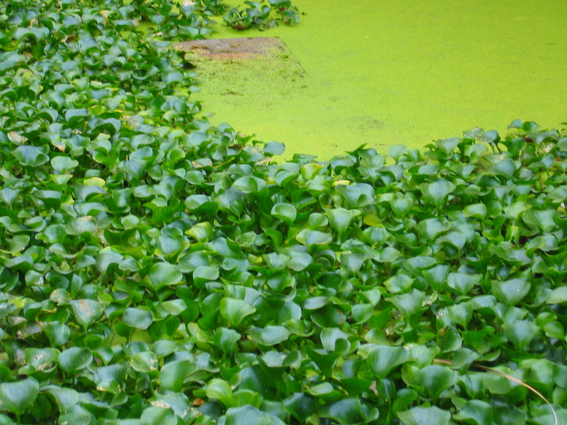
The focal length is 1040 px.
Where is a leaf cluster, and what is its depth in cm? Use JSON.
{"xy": [262, 14], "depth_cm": 406.3}
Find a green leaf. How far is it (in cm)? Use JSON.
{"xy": [386, 359], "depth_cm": 229.5}
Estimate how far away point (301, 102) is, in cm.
340.0
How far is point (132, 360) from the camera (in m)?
2.359
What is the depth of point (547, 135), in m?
3.071
